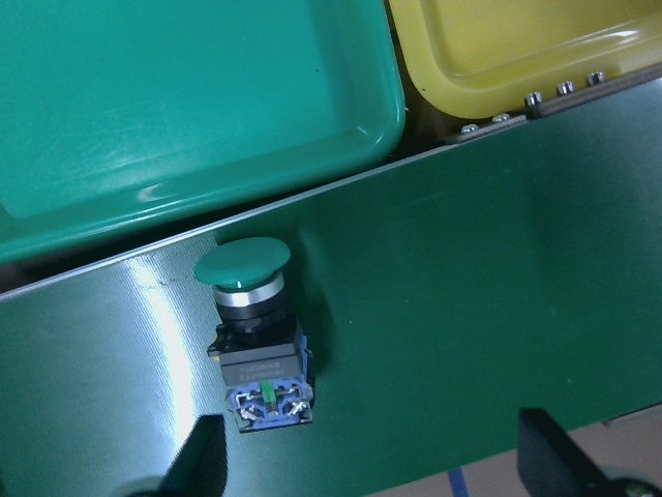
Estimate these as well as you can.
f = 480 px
Find the difference in distance from the camera, pixel <305, 88> versus pixel <249, 260>. Use m. The depth offset of pixel <305, 88> relative to pixel <249, 260> is 0.07 m.
What is the depth value of pixel <57, 310> in m? Measured from the camera, pixel <57, 310> is 0.22 m away.
i need the depth for pixel <404, 139>
Use m. The z-distance from the camera to pixel <404, 139> is 0.27 m.
How far does the camera sit from pixel <445, 110> in m? In camera coordinates, pixel <445, 110> has a depth of 0.24 m.
what depth is pixel <340, 109> at
Use m. Pixel <340, 109> appears at a camera distance of 0.26 m.
I want to know how far pixel <529, 44> is from pixel <340, 109>. Use m. distance from pixel <529, 44> to pixel <340, 109> is roughly 0.11 m
Straight-line distance, pixel <249, 260> to pixel <305, 88> in m? The distance from pixel <249, 260> to pixel <305, 88> is 0.12 m.
How far away does pixel <529, 44> sit from the point where this was shot in m? In this image, the depth of pixel <529, 44> is roughly 0.26 m.
